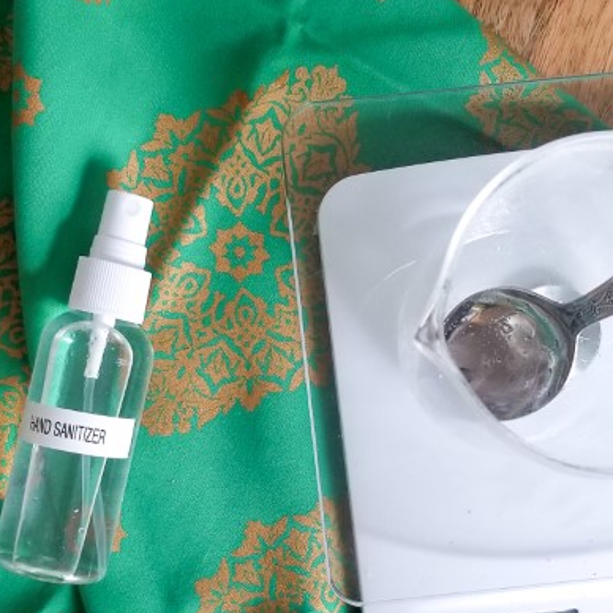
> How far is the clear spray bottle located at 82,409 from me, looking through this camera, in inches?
20.4 in
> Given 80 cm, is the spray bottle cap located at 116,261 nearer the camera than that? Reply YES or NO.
YES
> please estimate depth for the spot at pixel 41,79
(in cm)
51.2 cm
